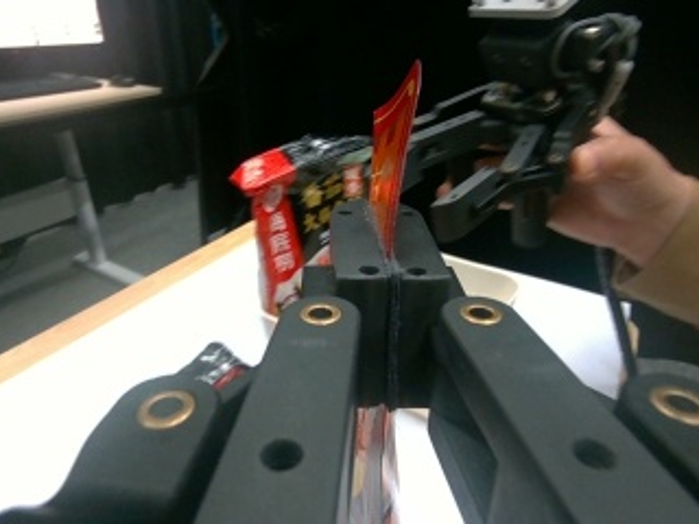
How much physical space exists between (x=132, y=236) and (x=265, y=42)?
1.250 meters

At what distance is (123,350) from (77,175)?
1.513 m

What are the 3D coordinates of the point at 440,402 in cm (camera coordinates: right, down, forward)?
(1.6, 2.6, 8.6)

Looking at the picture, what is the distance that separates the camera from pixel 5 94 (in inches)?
50.93

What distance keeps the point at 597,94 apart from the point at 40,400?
0.507 metres

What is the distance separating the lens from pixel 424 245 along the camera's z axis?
0.101 meters

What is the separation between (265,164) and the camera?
412mm

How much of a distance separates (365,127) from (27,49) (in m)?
1.288

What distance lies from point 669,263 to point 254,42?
137.9cm

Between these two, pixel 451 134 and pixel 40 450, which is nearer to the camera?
pixel 451 134

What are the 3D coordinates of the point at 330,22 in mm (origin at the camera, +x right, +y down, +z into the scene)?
(-51, -655, 1287)

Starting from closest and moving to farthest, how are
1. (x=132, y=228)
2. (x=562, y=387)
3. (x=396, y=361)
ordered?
(x=562, y=387)
(x=396, y=361)
(x=132, y=228)

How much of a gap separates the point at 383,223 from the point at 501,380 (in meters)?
0.052

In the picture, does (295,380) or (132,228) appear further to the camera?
(132,228)

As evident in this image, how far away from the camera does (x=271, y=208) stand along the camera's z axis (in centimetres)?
43.1

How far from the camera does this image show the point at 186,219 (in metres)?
2.409

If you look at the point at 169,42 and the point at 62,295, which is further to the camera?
the point at 169,42

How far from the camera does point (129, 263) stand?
1992 mm

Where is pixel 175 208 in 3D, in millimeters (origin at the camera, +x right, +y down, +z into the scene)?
(-944, -291, 2543)

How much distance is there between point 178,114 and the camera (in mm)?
2639

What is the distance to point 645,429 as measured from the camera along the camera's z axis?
0.188ft

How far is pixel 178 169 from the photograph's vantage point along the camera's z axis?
2.747 metres

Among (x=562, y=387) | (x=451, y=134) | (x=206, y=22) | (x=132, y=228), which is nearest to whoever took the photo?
(x=562, y=387)
